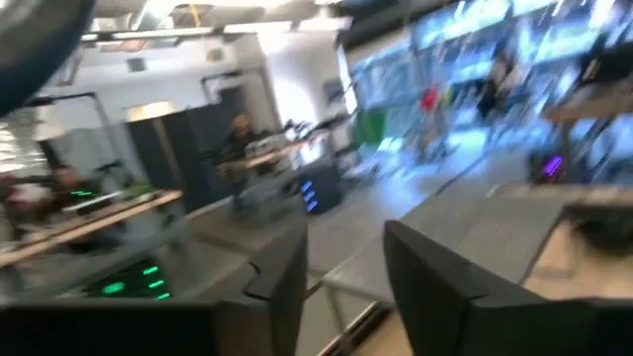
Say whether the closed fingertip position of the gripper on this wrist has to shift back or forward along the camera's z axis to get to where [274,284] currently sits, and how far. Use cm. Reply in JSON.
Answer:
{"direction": "back", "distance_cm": 4.6}

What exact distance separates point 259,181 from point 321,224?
3.032 feet

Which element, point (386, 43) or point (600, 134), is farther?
point (386, 43)

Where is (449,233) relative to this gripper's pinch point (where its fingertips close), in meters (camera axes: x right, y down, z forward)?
(0.178, 0.056, 0.349)

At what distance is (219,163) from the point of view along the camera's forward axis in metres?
4.094

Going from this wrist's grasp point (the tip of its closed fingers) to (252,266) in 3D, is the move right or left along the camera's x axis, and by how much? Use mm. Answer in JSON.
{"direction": "left", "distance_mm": 25}

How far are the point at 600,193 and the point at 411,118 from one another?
12.514 ft

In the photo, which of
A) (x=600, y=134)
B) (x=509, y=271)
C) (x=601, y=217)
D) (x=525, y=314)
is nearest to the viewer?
(x=525, y=314)

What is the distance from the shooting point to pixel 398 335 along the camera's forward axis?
481 millimetres

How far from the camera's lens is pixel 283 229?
370.9cm

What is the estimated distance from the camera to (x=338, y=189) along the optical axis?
405.0 centimetres

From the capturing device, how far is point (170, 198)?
8.869ft

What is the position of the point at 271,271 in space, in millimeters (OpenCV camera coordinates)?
(-10, 19, 69)

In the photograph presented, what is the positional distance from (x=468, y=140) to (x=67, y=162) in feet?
15.091

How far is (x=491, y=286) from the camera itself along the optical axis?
6.2 centimetres

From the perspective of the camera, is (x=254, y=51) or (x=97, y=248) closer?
(x=97, y=248)

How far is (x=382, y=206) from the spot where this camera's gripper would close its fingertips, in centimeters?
352.4

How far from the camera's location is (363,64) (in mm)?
4610

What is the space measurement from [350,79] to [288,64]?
0.945 meters

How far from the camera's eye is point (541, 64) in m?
3.335

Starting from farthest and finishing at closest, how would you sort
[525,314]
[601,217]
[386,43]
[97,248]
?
[386,43] > [97,248] > [601,217] > [525,314]

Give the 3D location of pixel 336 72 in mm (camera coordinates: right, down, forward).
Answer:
(274, -1641, 4838)

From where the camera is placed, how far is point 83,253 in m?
3.075

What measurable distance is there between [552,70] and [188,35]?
4300 mm

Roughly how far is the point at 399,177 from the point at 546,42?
2.179m

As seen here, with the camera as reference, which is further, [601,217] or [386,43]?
[386,43]

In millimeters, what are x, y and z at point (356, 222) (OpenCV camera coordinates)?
(389, 429, 3301)
